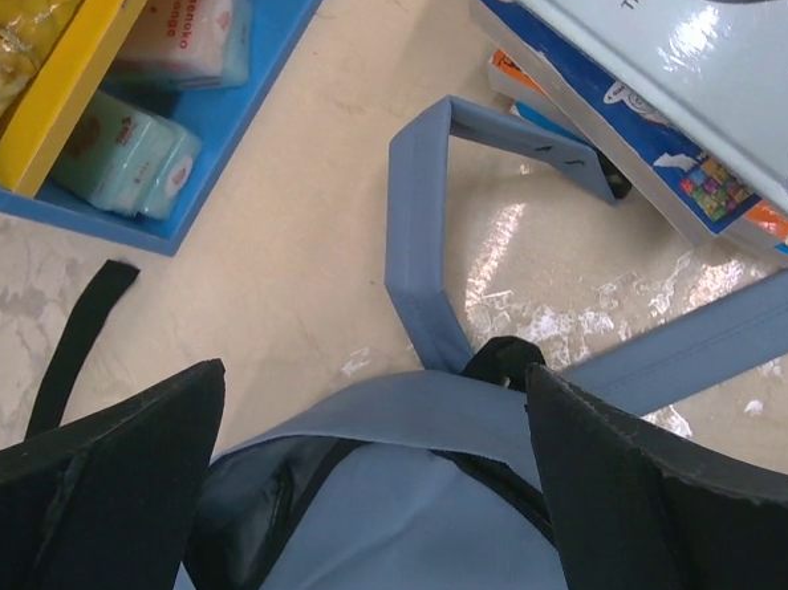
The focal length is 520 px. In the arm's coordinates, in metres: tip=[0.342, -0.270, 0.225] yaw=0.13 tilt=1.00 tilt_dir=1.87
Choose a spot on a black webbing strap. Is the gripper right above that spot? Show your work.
Black webbing strap: pixel (90, 312)
Where the gripper would land: (455, 368)
Gap right in the picture ≈ -0.292 m
Gap up in the picture ≈ 0.040 m
Picture right, in the arm's axes = (cos(yaw), sin(yaw)) = (cos(0.13), sin(0.13)) = (0.992, 0.130)
Picture up, in the arm's axes = (-sin(yaw), cos(yaw)) = (-0.130, 0.992)
Move = gap right × picture right + gap up × picture up = -0.292 × (0.992, 0.130) + 0.040 × (-0.130, 0.992) = (-0.295, 0.002) m
New position = tip + move = (0.342, -0.270) + (-0.295, 0.002) = (0.047, -0.268) m
Length of the move = √((-0.295)² + 0.002²) = 0.295 m
Lined up (within 0.02 m)? 0.295 ≥ 0.02, so no
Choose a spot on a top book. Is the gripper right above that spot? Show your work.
Top book: pixel (713, 43)
Where the gripper would land: (455, 368)
Gap right in the picture ≈ 0.125 m
Gap up in the picture ≈ 0.140 m
Picture right, in the arm's axes = (cos(yaw), sin(yaw)) = (cos(0.13), sin(0.13)) = (0.992, 0.130)
Picture up, in the arm's axes = (-sin(yaw), cos(yaw)) = (-0.130, 0.992)
Move = gap right × picture right + gap up × picture up = 0.125 × (0.992, 0.130) + 0.140 × (-0.130, 0.992) = (0.106, 0.155) m
New position = tip + move = (0.342, -0.270) + (0.106, 0.155) = (0.448, -0.115) m
Length of the move = √(0.106² + 0.155²) = 0.188 m
Lined up (within 0.02 m)? 0.188 ≥ 0.02, so no
